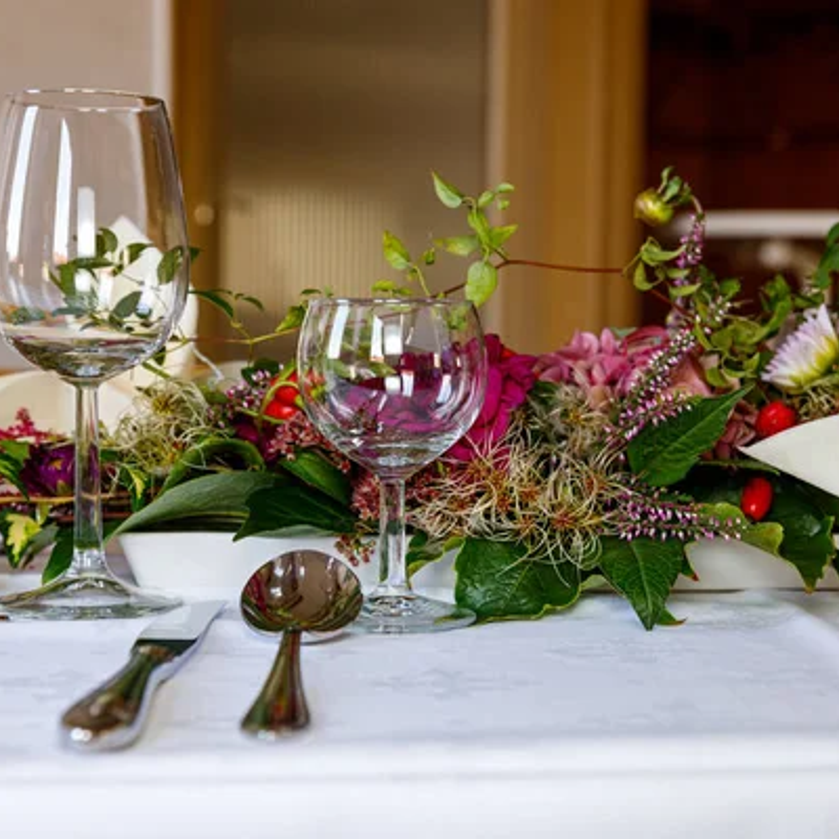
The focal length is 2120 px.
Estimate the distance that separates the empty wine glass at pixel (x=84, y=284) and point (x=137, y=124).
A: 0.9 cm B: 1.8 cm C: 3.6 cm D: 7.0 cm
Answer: D
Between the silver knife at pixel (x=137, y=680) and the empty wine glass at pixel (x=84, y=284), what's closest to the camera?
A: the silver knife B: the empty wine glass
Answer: A
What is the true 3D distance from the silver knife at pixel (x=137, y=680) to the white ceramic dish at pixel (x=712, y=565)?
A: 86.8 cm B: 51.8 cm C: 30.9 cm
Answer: C
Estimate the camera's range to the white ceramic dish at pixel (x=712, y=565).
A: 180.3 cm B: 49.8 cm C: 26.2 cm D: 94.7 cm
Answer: D
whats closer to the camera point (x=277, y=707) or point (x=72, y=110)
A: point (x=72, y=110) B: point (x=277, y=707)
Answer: B
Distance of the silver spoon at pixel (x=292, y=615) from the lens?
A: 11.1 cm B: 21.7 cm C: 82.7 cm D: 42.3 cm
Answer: C
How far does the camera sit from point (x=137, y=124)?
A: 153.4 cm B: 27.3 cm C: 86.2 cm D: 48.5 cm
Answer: C
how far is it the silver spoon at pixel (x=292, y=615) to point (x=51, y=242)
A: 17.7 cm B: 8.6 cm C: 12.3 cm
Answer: A
